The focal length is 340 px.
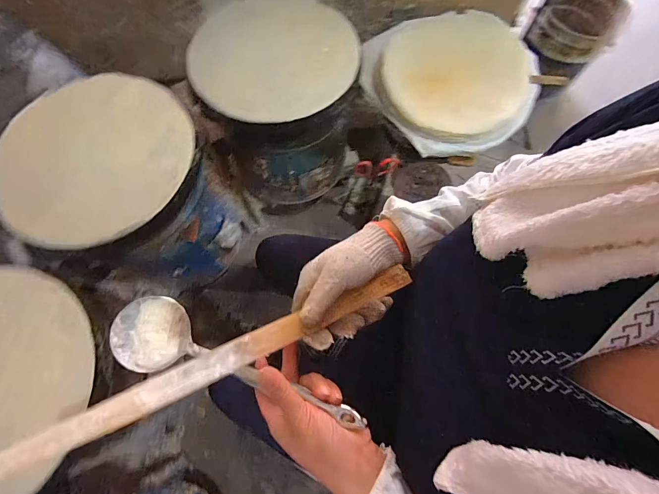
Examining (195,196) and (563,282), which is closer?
(563,282)

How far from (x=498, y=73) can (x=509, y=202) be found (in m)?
0.984

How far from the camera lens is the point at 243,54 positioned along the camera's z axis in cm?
74.6

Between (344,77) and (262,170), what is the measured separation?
1.075ft

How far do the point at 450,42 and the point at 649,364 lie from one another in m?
1.124

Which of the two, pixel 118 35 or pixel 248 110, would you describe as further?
pixel 118 35

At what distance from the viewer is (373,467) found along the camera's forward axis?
0.297 m

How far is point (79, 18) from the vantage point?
1043 mm

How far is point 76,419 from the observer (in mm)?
298

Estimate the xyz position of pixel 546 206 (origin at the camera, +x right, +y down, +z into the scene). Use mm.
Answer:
(156, -29, 246)

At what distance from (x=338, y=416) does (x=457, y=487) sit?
124 mm

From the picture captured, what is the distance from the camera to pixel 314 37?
802 mm

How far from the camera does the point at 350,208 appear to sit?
131.4 cm

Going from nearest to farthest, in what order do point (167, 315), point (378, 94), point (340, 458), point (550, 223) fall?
point (550, 223)
point (340, 458)
point (167, 315)
point (378, 94)

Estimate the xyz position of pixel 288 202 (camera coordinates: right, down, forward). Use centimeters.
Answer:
(-13.8, -15.0, 112.3)

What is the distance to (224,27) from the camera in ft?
2.490

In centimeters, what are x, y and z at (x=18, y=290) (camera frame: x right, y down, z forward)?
(-52.9, 7.3, 55.4)

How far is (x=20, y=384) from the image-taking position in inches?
20.09

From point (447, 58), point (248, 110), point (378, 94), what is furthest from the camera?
point (447, 58)

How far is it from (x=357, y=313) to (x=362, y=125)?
1.093m

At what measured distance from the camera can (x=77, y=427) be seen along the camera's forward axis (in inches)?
11.59

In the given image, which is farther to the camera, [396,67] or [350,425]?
[396,67]

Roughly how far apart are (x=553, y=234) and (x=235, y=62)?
73.6 cm
